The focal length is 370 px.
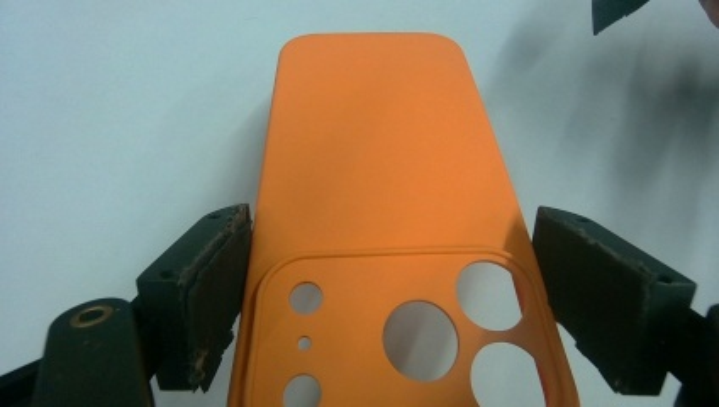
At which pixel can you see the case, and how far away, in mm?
(373, 170), 96 mm

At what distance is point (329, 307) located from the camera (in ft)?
0.25

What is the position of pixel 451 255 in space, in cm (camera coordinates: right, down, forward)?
(2.1, 1.2, 8.2)

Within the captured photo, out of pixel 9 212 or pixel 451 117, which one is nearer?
pixel 451 117

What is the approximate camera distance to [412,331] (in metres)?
0.15

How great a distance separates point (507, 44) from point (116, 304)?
0.24 metres

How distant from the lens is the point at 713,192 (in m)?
0.18

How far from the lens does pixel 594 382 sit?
0.14m

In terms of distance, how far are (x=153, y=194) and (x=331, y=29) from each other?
13.9 centimetres

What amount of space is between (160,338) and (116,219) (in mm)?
123

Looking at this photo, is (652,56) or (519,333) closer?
(519,333)

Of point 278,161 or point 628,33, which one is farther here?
point 628,33

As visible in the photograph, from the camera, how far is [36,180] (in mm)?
168

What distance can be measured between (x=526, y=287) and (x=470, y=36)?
7.61 inches

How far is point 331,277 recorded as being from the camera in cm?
7.9

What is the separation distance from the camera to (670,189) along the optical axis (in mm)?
184

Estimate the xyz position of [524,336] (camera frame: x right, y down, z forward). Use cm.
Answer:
(3.4, 2.8, 7.6)

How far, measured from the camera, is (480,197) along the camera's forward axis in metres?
0.09
